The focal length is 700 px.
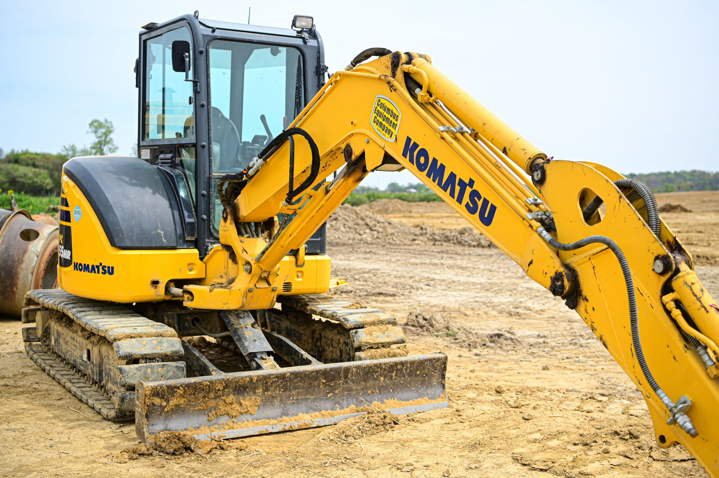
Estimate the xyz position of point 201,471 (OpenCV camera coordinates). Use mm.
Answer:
(-970, 1435, 4356)

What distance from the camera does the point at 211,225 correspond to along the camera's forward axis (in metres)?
5.79

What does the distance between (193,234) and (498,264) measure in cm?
1107

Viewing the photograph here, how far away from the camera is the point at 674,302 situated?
2844 millimetres

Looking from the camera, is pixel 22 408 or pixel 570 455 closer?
pixel 570 455

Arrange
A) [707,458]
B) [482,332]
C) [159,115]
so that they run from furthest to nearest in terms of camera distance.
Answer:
[482,332] > [159,115] > [707,458]

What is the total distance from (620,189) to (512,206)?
23.8 inches

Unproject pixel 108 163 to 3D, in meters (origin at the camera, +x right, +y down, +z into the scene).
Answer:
(-2.13, -0.64, 6.00)

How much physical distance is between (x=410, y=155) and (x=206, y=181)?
2124mm

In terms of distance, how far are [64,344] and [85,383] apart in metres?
0.68

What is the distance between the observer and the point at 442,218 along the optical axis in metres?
29.6

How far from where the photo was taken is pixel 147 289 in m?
5.56

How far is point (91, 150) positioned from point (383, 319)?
144ft

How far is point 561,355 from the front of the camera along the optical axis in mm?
7924

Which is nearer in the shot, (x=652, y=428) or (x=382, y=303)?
(x=652, y=428)

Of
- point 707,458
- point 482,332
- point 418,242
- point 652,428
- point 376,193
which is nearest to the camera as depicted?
point 707,458

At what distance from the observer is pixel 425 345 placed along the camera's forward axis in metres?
8.32

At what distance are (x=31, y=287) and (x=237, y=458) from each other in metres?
5.80

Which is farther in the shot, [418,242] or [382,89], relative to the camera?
[418,242]

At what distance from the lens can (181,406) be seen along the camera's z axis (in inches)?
187

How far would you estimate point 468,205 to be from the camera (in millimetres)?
3872

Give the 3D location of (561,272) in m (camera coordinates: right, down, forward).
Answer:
(0.95, 0.16, 3.31)

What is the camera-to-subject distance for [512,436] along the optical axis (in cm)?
503
